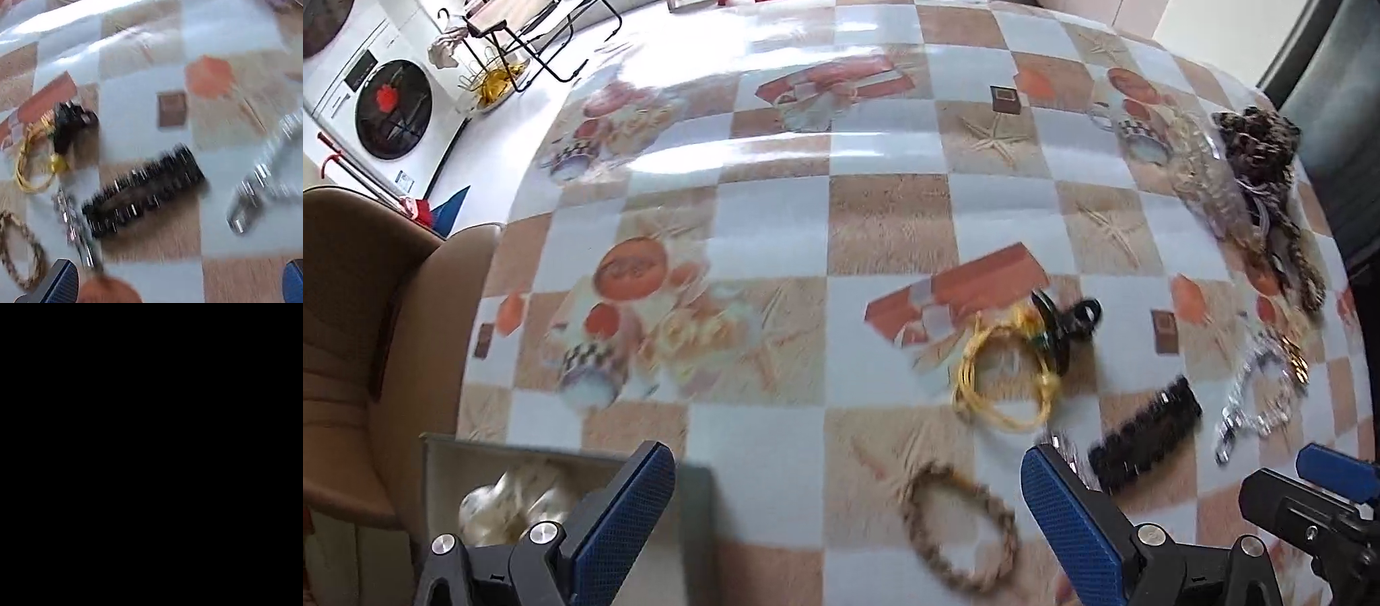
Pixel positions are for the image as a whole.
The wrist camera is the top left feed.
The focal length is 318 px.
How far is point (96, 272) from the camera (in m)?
0.198
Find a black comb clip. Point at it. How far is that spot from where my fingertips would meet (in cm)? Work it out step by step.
Where the fingertips would meet: at (182, 269), depth ≈ 12.9 cm
Black comb clip: at (147, 191), depth ≈ 19.1 cm
Forward = object depth − fingertip depth = 19.1 − 12.9 = 6.2 cm
Right of the fingertips ≈ -2.1 cm
Down from the fingertips ≈ -3.1 cm
Total distance = √(forward² + right² + down²) = √(6.2² + (-2.1)² + (-3.1)²) = 7.2 cm
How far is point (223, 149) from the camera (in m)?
0.188
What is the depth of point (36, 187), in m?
0.222
